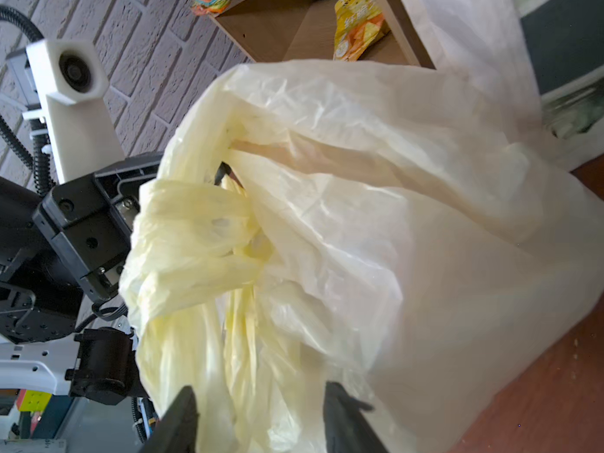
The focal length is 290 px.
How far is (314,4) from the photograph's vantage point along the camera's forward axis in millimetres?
564

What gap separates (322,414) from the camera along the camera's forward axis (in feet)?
0.346

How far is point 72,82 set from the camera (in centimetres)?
16.0

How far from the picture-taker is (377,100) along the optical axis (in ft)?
0.395

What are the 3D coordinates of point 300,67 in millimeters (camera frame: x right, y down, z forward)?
(-2, -60, 120)

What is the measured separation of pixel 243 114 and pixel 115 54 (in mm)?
608

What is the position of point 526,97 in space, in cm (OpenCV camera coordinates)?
(12.8, -7.0, 19.3)

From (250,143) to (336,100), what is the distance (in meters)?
0.038

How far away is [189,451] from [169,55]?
2.320 ft

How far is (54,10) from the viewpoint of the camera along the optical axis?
0.463 metres

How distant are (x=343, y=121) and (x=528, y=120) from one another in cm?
16.2

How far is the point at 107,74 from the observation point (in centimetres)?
53.8

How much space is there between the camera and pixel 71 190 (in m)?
0.152

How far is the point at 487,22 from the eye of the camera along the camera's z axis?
0.502 feet

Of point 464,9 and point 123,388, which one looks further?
point 123,388

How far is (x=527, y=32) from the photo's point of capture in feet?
0.525

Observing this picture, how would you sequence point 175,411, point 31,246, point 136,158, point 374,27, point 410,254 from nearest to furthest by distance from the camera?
point 175,411 → point 410,254 → point 136,158 → point 31,246 → point 374,27

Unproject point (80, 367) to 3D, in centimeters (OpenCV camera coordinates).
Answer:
(-30.4, 18.1, 35.9)

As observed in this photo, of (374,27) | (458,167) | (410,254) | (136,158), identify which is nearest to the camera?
(410,254)

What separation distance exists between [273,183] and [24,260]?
0.707ft

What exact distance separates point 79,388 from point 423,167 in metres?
0.476

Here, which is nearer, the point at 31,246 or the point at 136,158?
the point at 136,158
